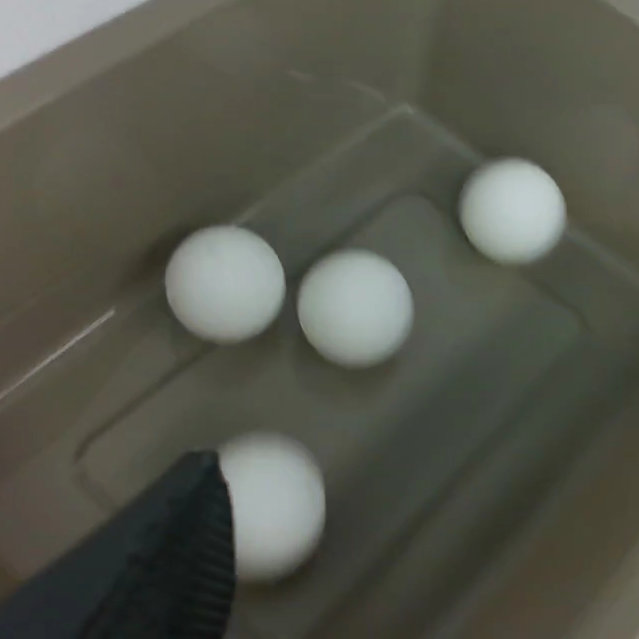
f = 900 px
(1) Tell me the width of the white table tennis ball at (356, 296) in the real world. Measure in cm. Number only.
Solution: 4.1
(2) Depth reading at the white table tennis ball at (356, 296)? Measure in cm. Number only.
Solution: 30.8
